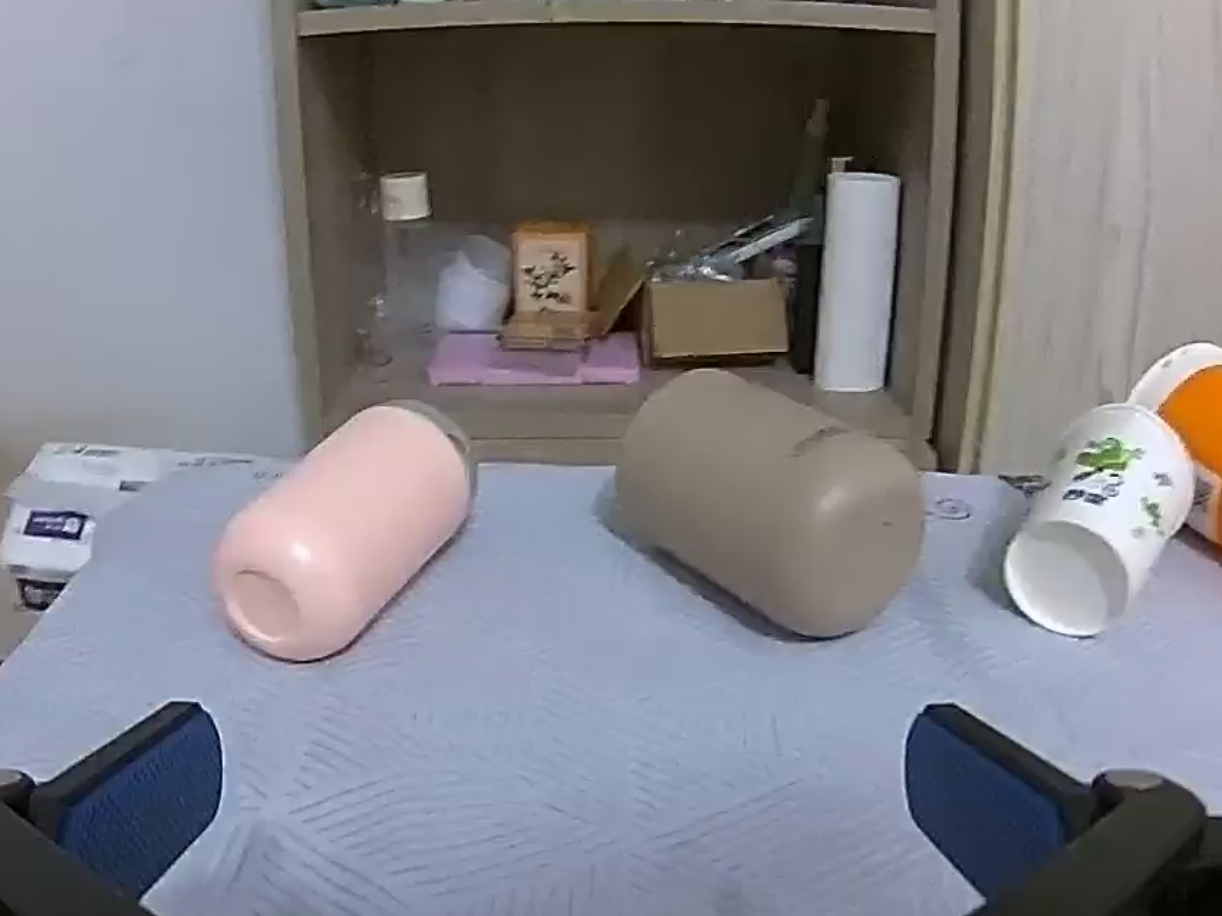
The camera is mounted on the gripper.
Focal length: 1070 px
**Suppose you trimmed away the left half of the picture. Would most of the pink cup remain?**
no

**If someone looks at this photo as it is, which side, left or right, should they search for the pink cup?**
left

